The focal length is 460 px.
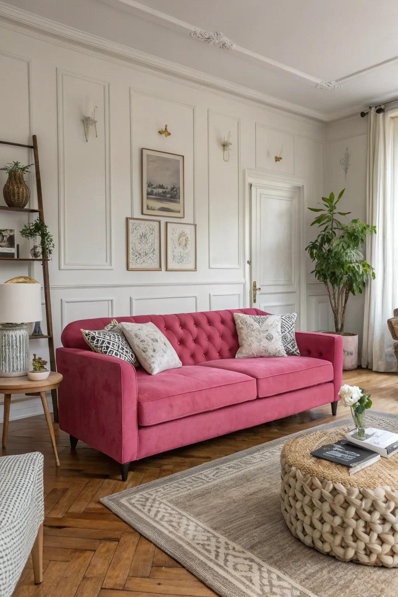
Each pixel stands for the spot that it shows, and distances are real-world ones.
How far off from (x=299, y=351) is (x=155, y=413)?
1.73 meters

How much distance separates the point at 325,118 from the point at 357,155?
0.66 m

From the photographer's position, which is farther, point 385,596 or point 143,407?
point 143,407

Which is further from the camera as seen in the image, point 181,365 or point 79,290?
point 79,290

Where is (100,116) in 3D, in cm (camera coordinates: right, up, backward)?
(-88, 163, -415)

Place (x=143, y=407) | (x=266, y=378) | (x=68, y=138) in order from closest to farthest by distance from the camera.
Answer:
(x=143, y=407), (x=266, y=378), (x=68, y=138)

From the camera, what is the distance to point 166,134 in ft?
15.0

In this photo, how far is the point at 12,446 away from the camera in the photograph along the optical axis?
3066 mm

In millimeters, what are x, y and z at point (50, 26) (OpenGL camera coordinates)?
(-1188, 2181, -3715)

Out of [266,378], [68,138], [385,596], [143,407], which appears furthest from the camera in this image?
[68,138]

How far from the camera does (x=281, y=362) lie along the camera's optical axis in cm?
353

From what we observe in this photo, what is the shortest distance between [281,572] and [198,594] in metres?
0.33

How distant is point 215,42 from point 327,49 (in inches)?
42.9

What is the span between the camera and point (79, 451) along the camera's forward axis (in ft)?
9.87

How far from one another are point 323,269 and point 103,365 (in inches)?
142

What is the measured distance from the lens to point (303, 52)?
436 cm

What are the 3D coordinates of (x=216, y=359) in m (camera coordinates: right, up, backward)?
(0.14, -0.50, -3.80)

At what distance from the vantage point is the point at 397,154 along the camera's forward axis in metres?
5.45

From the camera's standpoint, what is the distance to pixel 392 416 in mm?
3705

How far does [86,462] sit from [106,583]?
1179 mm

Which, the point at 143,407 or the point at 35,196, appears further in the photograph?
the point at 35,196

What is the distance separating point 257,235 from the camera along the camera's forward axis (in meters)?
5.52

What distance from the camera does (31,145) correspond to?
374cm
